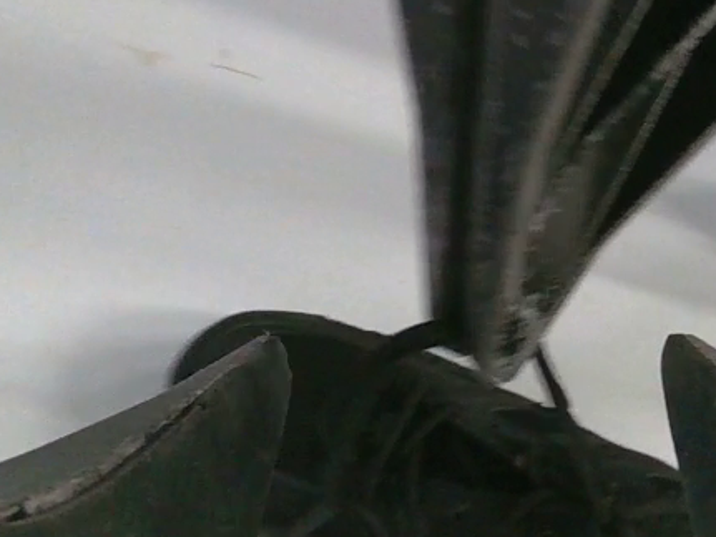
**Depth reading at pixel (x=180, y=271)? Tell me briefly.**
It's roughly 35.5 centimeters from the lens.

**Camera-to-pixel (x=627, y=172) range? Tell me briefly.**
It's 11.1 centimeters away.

**Please estimate how far pixel (x=462, y=449) lies from pixel (x=597, y=14). Tell me briefly.**
Roughly 18.7 centimeters in a straight line.

